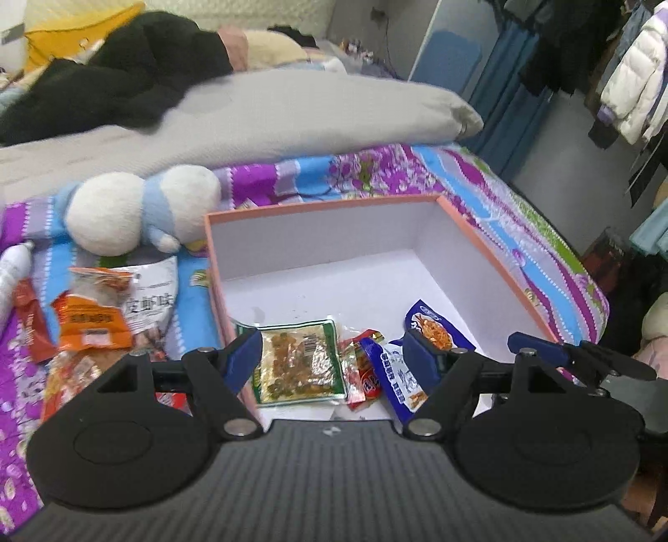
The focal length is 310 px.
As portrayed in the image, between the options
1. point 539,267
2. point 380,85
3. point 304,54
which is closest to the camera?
point 539,267

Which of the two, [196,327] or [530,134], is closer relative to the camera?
[196,327]

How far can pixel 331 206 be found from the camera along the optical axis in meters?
0.370

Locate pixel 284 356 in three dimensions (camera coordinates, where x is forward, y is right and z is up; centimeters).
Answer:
(33.0, -5.4, -10.4)

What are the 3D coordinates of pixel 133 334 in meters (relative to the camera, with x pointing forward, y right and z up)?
(0.288, -0.222, -0.081)

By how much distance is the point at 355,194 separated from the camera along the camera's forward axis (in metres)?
0.588

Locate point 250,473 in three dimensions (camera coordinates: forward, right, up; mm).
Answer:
(46, -15, -38)

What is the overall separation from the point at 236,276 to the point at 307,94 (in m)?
0.537

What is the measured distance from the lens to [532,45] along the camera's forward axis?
4.763ft

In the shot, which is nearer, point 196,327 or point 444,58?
point 196,327

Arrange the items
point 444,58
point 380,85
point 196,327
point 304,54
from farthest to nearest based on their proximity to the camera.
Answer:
1. point 444,58
2. point 304,54
3. point 380,85
4. point 196,327

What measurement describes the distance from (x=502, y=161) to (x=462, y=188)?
1735 mm

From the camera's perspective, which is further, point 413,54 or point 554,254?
point 413,54

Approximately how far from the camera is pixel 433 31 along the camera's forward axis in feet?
4.580

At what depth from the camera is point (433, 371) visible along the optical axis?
0.335 feet

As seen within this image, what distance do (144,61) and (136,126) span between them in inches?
8.74

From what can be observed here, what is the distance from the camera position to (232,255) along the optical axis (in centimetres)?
36.2

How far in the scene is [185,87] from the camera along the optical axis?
0.618 m

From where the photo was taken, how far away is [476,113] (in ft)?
3.036

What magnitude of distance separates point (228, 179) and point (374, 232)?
23.8 centimetres

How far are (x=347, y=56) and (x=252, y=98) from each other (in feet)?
2.672

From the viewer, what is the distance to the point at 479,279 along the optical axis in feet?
1.322

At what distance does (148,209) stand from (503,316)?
477 mm
